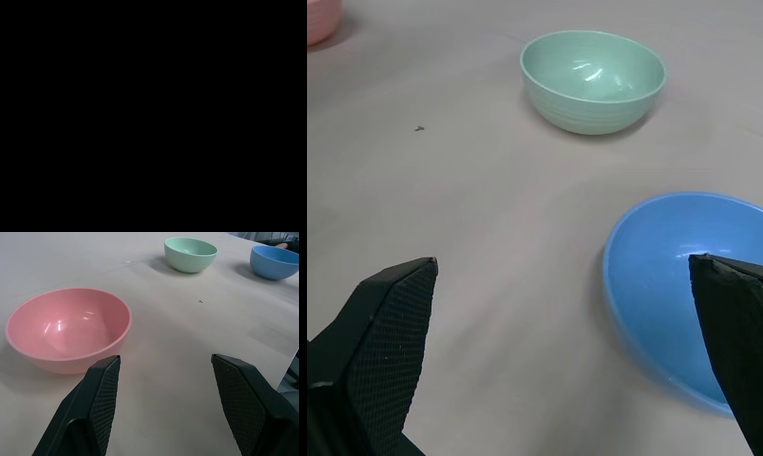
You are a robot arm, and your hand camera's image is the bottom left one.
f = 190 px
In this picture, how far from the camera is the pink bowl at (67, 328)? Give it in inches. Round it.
About 10 inches.
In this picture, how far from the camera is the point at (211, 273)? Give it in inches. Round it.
About 18 inches.
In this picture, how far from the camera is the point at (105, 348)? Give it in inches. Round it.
About 7 inches.
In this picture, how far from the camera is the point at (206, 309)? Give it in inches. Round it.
About 13 inches.
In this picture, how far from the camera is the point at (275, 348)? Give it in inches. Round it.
About 11 inches.
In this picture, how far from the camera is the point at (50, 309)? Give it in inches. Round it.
About 9 inches.
